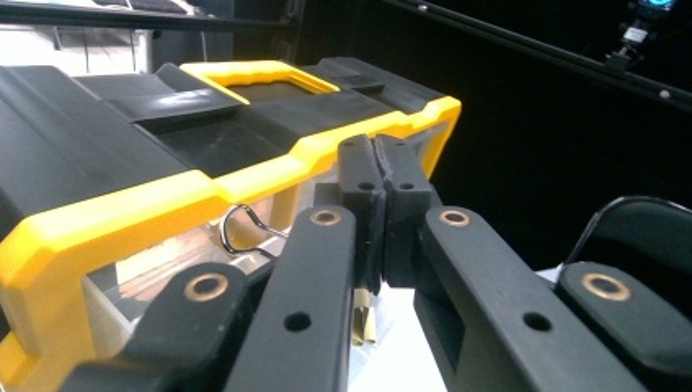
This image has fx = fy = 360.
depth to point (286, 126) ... 8.4 inches.
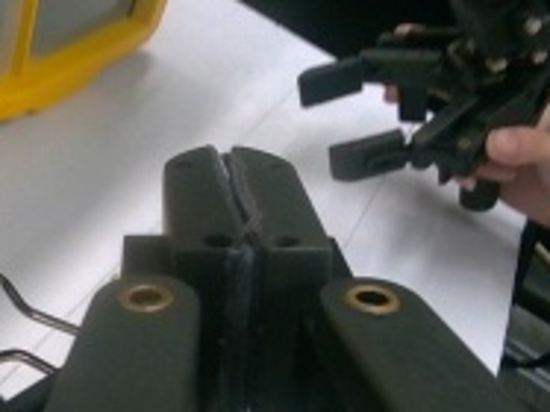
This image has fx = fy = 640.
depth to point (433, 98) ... 16.6 inches.
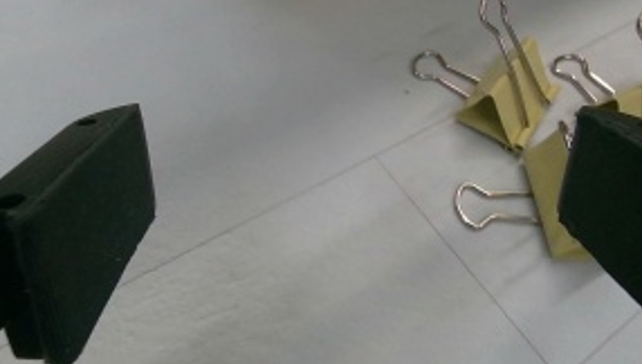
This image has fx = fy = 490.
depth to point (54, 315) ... 2.7 inches.
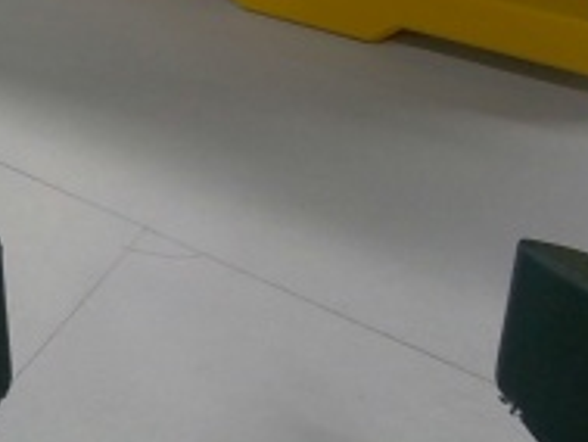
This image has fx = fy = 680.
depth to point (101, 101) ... 8.2 inches.
